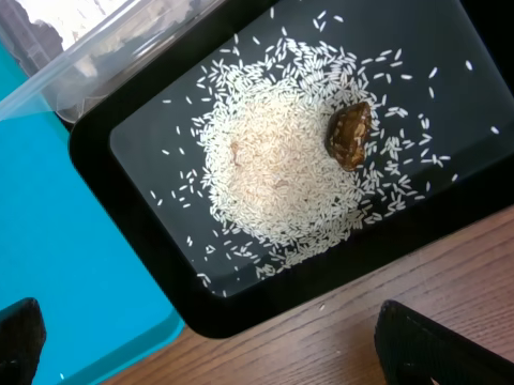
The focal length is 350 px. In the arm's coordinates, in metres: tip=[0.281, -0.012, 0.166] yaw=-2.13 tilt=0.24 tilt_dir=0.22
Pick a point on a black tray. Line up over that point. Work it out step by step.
Black tray: pixel (218, 316)
Where the gripper would land: (248, 181)
Offset right in the image ≈ -0.020 m
Offset up in the image ≈ -0.108 m
Image right, in the arm's axes = (cos(yaw), sin(yaw)) = (cos(-2.13), sin(-2.13)) = (-0.531, -0.848)
Image up, in the arm's axes = (-sin(yaw), cos(yaw)) = (0.848, -0.531)
Move = offset right × image right + offset up × image up = -0.020 × (-0.531, -0.848) + (-0.108) × (0.848, -0.531) = (-0.081, 0.074) m
New position = tip + move = (0.281, -0.012) + (-0.081, 0.074) = (0.200, 0.062) m
Distance to move = √((-0.081)² + 0.074²) = 0.110 m
Lined up already (within 0.02 m)? 0.110 ≥ 0.02, so no
